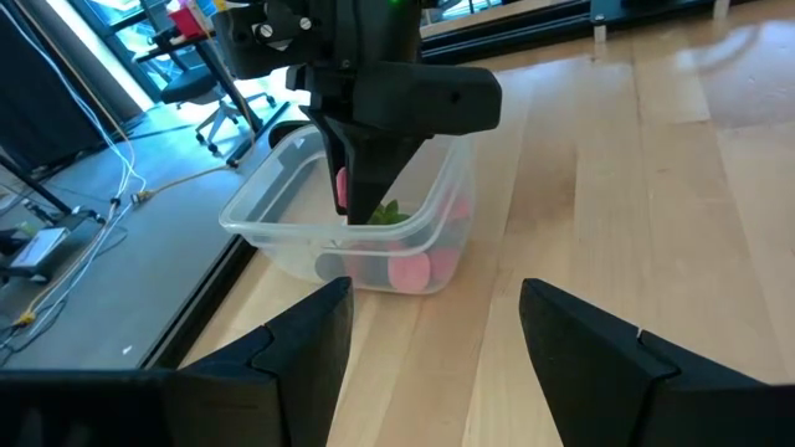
[request] Left or right of the gripper: the tub at (360, 263)? Format: JSON
[reply] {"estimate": "left"}
[request] In the approach direction, what's the distance between the fingertips and the tub at (360, 263) (centimeters)? Format: JSON
[reply] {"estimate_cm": 15.0}
